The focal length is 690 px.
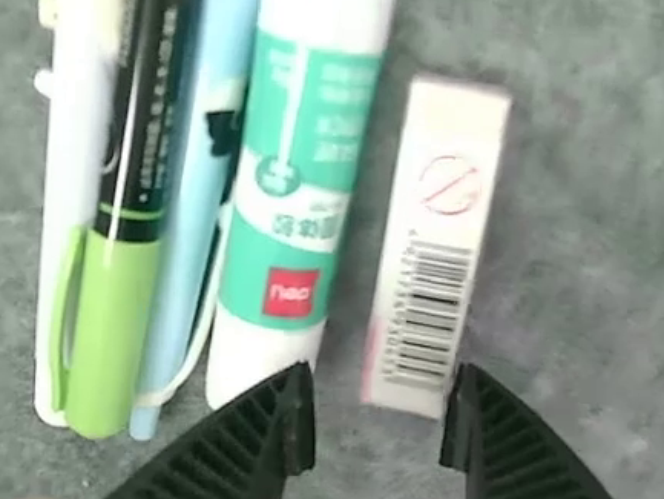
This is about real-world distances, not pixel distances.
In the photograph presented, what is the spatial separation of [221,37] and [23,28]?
0.036 metres

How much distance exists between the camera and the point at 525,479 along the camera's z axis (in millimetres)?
97

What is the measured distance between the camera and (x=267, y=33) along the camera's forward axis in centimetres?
10.8

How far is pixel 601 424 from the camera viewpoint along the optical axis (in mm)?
142

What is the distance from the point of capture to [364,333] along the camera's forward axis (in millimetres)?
139

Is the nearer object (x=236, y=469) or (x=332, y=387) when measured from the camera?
(x=236, y=469)

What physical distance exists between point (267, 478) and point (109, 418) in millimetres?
45

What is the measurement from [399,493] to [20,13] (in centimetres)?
12.0

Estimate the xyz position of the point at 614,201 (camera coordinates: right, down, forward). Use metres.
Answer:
(0.052, -0.009, 0.125)

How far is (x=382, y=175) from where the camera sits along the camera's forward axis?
5.01 inches

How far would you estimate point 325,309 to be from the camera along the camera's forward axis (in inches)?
5.04

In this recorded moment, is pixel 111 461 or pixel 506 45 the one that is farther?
pixel 111 461

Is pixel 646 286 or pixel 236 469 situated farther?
pixel 646 286

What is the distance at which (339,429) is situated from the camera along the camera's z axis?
148 mm

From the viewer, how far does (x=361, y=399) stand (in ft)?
0.474

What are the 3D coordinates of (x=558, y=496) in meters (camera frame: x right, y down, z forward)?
(0.032, 0.034, 0.094)

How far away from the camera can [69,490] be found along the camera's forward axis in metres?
0.160

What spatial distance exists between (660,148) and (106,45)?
0.096m

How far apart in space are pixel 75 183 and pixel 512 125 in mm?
77

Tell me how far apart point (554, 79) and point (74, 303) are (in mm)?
96

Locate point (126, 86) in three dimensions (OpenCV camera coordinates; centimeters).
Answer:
(-3.3, -2.6, 11.6)
